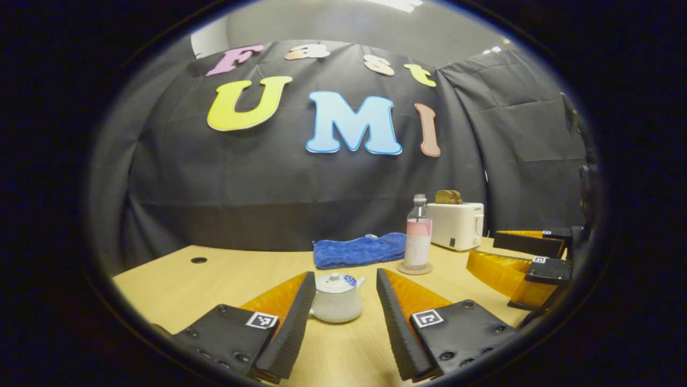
Query: Which is at a greater distance from the camera, the spot at pixel (404, 118) or the spot at pixel (286, 256)? Answer in a sentence.
Result: Of the spot at pixel (404, 118) and the spot at pixel (286, 256), the camera is farther from the spot at pixel (404, 118).
Query: Let me check the distance from the spot at pixel (199, 194) to the spot at pixel (286, 256). Answer in a sentence.
Result: Going straight from the spot at pixel (199, 194) to the spot at pixel (286, 256) covers 40.4 centimeters.
Query: Out of the spot at pixel (199, 194) and the spot at pixel (291, 95), which one is the farther away? Answer in a sentence.
Result: For the spot at pixel (199, 194) versus the spot at pixel (291, 95), the deeper object is the spot at pixel (291, 95).
Query: How far off is the spot at pixel (305, 179) from whoever took this picture? Answer in a sentence.
Result: The distance from the camera to the spot at pixel (305, 179) is 55.9 centimeters.
